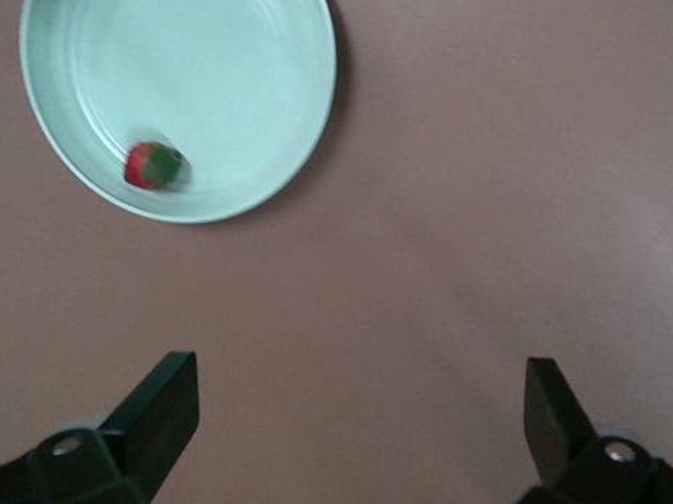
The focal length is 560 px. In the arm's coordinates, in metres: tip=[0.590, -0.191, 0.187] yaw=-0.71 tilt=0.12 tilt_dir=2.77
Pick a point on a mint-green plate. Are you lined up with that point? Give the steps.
Mint-green plate: at (177, 20)
Going straight down, the gripper lands at: (415, 236)
Gap right in the image ≈ -0.147 m
Gap up in the image ≈ 0.139 m
Image right, in the arm's axes = (cos(yaw), sin(yaw)) = (cos(-0.71), sin(-0.71)) = (0.758, -0.652)
Image up, in the arm's axes = (-sin(yaw), cos(yaw)) = (0.652, 0.758)
Move = gap right × image right + gap up × image up = -0.147 × (0.758, -0.652) + 0.139 × (0.652, 0.758) = (-0.021, 0.201) m
Target = tip + move = (0.590, -0.191) + (-0.021, 0.201) = (0.569, 0.010) m
Distance to move = √((-0.021)² + 0.201²) = 0.202 m
Lined up (within 0.02 m)? 0.202 ≥ 0.02, so no
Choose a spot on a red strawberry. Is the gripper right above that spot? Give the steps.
Red strawberry: at (154, 164)
Going straight down, the gripper lands at: (415, 236)
Gap right in the image ≈ -0.156 m
Gap up in the image ≈ 0.050 m
Image right, in the arm's axes = (cos(yaw), sin(yaw)) = (cos(-0.71), sin(-0.71)) = (0.758, -0.652)
Image up, in the arm's axes = (-sin(yaw), cos(yaw)) = (0.652, 0.758)
Move = gap right × image right + gap up × image up = -0.156 × (0.758, -0.652) + 0.050 × (0.652, 0.758) = (-0.086, 0.140) m
Target = tip + move = (0.590, -0.191) + (-0.086, 0.140) = (0.504, -0.051) m
Distance to move = √((-0.086)² + 0.140²) = 0.164 m
Lined up (within 0.02 m)? 0.164 ≥ 0.02, so no
